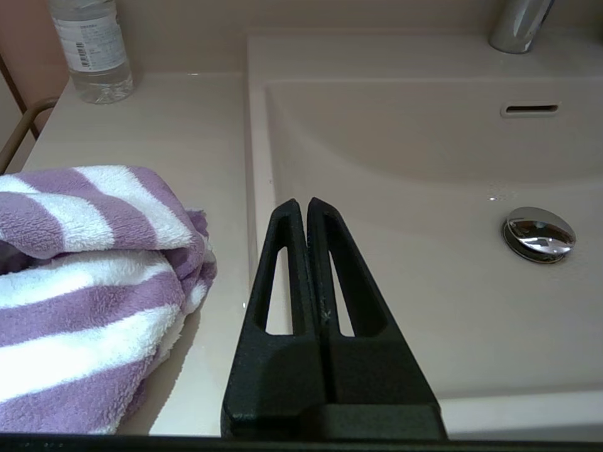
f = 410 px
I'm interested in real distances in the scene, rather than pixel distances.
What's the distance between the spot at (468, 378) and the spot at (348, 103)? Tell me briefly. Straight line: 28.2 cm.
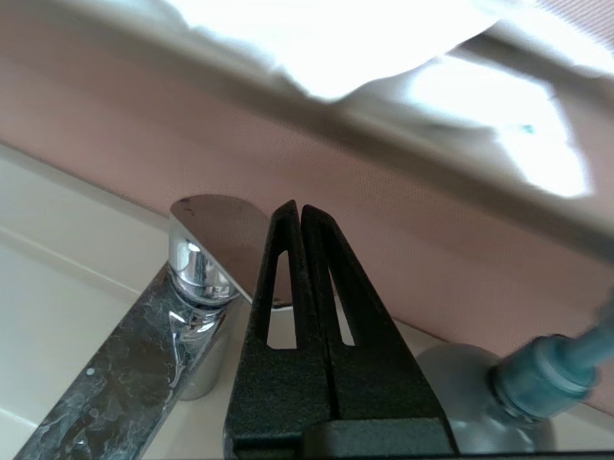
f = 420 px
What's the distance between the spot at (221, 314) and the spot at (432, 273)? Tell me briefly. Straight line: 12.4 cm.
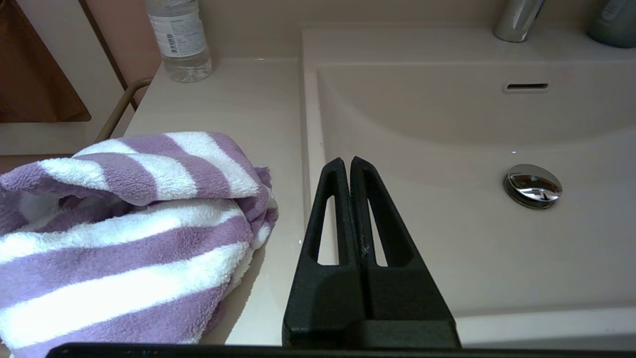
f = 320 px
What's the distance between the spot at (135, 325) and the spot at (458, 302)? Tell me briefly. Straight line: 27.6 cm.
